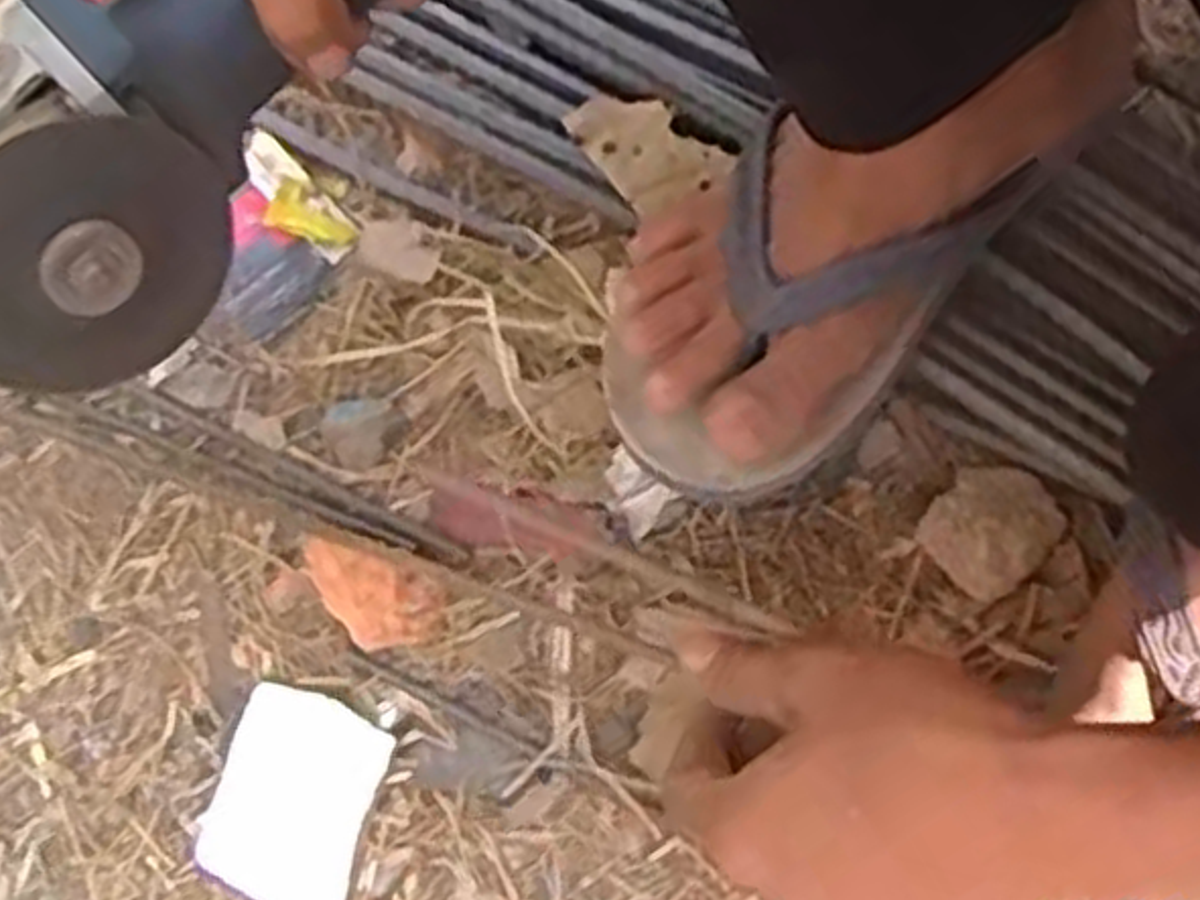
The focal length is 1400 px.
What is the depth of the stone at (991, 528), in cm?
52.1
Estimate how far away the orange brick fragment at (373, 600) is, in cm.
51.9
